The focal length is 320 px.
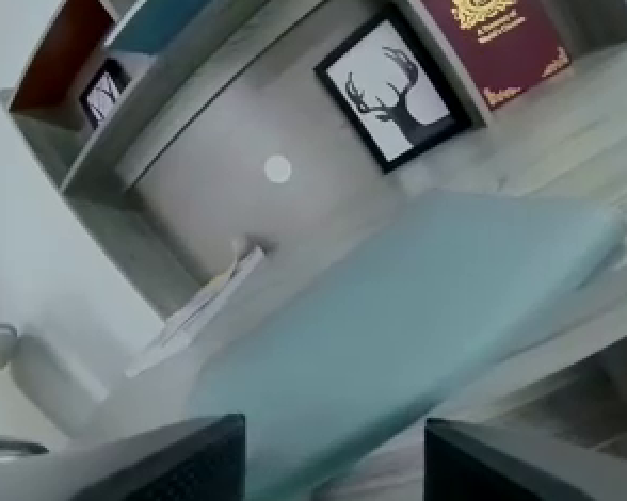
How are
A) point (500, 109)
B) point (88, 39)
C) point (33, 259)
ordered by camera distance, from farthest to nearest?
point (33, 259) > point (88, 39) > point (500, 109)

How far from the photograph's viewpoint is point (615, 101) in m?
0.171

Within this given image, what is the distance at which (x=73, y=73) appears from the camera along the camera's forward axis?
540 mm

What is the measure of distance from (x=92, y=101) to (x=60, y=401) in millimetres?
1307

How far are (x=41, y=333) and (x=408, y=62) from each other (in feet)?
4.424

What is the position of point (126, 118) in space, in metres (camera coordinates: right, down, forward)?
(-0.306, -0.218, 0.474)

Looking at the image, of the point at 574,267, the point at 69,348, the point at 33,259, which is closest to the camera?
the point at 574,267

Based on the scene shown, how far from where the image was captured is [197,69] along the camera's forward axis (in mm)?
495

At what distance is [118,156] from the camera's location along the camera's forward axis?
22.56 inches

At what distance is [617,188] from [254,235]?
568 millimetres

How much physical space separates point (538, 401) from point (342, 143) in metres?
0.536

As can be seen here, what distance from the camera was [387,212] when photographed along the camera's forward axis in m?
0.313

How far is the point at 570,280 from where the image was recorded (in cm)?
8.7

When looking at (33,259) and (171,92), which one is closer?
(171,92)

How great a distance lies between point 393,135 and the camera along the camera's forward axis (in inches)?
18.54

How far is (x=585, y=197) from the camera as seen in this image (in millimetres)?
118

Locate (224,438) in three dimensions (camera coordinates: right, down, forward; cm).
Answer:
(-2.5, 5.1, 7.8)

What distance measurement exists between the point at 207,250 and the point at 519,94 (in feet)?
2.027

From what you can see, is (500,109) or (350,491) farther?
(350,491)

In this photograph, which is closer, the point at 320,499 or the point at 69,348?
the point at 320,499

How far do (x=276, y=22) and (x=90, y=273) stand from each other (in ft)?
2.421

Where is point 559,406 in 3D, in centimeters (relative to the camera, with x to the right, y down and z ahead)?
(38.3, 24.1, 38.9)

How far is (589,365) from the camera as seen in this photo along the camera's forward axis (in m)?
0.396
